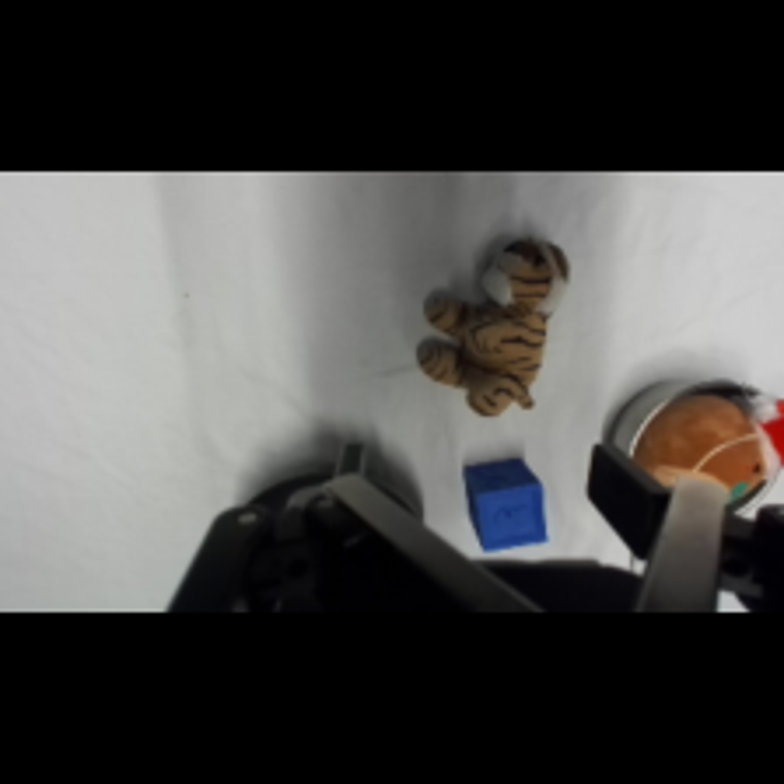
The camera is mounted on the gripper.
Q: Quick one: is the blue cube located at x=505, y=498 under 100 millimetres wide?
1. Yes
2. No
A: 1
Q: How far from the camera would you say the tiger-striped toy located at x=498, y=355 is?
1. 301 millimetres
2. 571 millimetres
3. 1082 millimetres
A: 1
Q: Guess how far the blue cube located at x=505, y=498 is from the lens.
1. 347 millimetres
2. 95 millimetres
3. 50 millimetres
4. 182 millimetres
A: 1
